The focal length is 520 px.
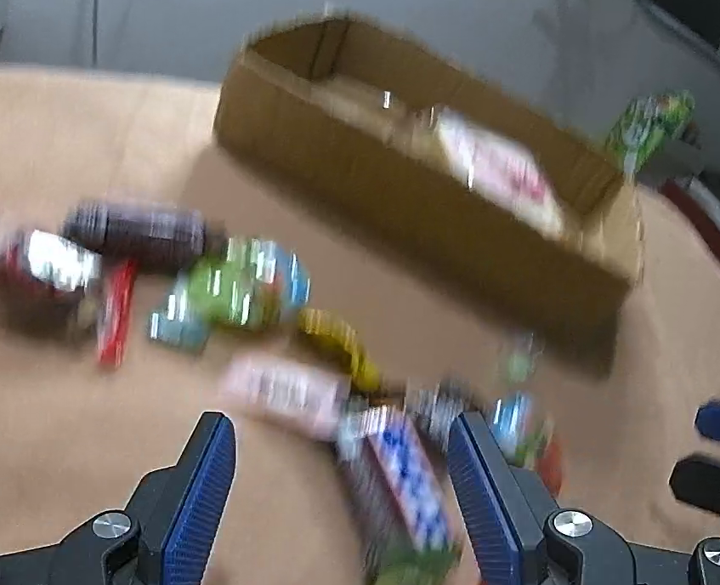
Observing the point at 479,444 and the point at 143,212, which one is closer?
the point at 479,444

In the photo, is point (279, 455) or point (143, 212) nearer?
point (279, 455)

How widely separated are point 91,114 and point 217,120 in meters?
0.08

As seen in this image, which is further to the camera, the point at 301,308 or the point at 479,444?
the point at 301,308

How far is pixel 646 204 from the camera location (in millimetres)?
497

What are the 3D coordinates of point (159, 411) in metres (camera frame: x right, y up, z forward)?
(-0.074, -0.044, 0.180)

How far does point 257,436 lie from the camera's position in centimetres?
18.8

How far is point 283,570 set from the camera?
0.16 meters

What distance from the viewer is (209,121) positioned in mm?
313

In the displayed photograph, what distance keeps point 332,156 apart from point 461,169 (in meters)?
0.08

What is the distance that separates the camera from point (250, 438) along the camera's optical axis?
187mm

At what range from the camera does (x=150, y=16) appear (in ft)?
2.05

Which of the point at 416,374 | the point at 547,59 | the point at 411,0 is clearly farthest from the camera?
the point at 547,59

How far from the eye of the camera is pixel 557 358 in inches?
11.07

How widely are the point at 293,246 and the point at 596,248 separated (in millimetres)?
210

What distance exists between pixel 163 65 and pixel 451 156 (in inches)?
22.53

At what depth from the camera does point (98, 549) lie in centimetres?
6.6

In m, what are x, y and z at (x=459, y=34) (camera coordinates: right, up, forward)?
(0.160, 0.407, 0.746)

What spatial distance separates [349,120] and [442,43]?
60.9 cm

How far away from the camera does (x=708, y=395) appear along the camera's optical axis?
31.5cm

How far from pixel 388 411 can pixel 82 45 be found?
724 mm

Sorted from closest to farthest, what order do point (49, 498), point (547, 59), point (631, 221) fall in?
1. point (49, 498)
2. point (631, 221)
3. point (547, 59)

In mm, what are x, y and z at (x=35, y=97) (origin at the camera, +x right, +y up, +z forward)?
(-207, 125, 271)
